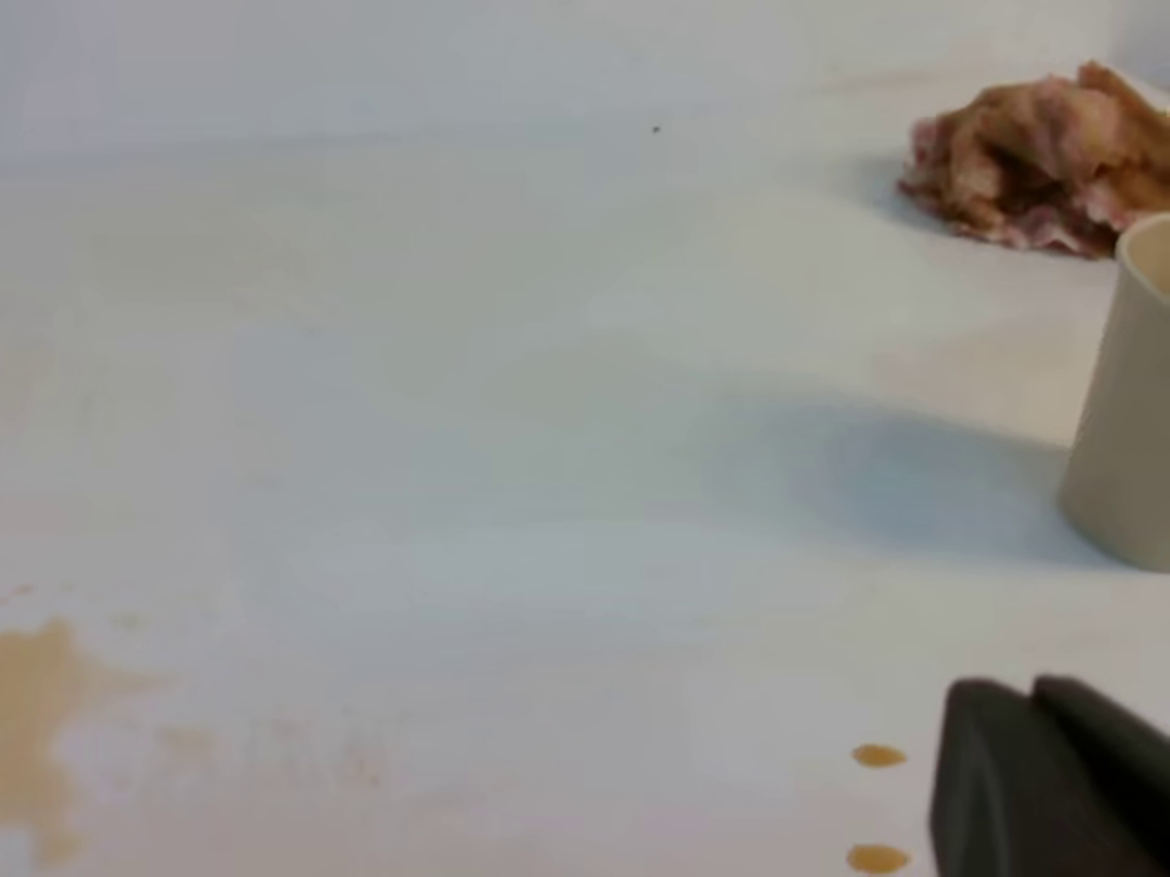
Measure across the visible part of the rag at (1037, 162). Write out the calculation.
Actual span ~ 7.5 cm
Edge pixels: (1026, 248), (1050, 76)
Span in the image = sqrt((1050 - 1026)**2 + (248 - 76)**2) = 174 px
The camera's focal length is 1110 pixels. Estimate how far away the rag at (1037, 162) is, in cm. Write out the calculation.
Depth = focal length * actual span / span in the image = 1110 * 7.5 / 174 = 47.8 cm
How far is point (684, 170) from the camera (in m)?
0.550
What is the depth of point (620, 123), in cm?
58.6
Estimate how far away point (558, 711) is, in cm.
30.3
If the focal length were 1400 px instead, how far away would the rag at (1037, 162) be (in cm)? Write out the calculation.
Depth = focal length * actual span / span in the image = 1400 * 7.5 / 174 = 60.3 cm
